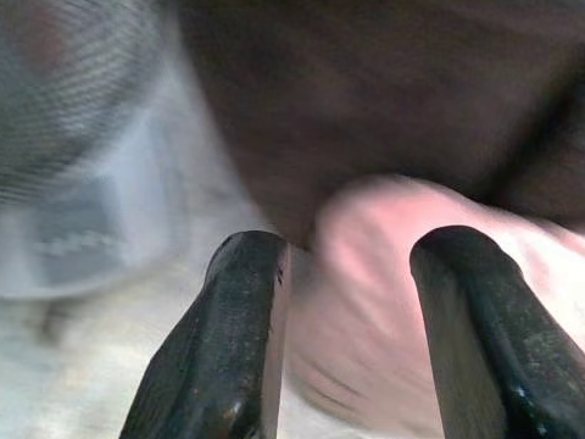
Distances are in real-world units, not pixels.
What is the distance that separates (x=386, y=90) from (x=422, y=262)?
7.71 inches

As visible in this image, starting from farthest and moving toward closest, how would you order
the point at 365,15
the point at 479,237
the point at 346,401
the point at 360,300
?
the point at 346,401
the point at 360,300
the point at 365,15
the point at 479,237

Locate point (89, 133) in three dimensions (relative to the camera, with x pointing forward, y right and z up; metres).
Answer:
(0.358, -0.145, 0.062)

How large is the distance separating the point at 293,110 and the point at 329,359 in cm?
24.2

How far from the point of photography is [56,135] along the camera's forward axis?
34.4 centimetres

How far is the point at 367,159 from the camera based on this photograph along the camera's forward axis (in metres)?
0.347

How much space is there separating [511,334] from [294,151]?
0.954 feet

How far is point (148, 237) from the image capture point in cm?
62.3

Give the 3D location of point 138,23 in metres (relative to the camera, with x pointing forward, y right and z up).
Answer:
(0.328, -0.101, 0.129)

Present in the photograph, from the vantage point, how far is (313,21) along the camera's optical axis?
0.688 feet

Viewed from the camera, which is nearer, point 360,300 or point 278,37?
point 278,37

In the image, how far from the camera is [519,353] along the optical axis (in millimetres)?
59

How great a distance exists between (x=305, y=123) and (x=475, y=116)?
0.107 m

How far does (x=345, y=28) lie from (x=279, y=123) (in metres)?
0.105

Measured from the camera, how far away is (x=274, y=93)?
0.915ft

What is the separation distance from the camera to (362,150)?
0.337 m

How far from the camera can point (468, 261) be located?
0.080 metres

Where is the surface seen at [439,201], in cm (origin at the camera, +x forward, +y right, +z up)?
(33.1, 10.0, 1.2)

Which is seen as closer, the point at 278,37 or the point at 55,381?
the point at 278,37

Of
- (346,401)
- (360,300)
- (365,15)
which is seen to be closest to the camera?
(365,15)

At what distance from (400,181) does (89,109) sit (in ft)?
0.728

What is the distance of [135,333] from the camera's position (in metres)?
0.606
